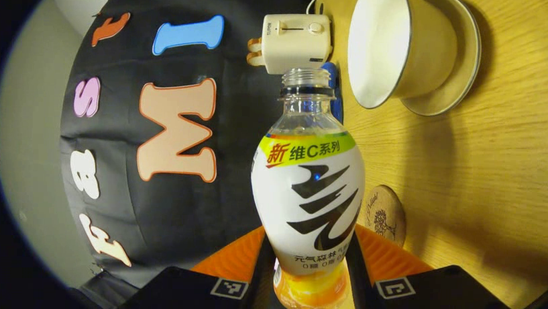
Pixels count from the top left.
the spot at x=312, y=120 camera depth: 0.087 m
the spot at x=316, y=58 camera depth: 0.355 m
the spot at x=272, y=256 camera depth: 0.110 m
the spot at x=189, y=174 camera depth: 0.647 m
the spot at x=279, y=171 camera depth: 0.081 m
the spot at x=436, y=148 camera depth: 0.108 m
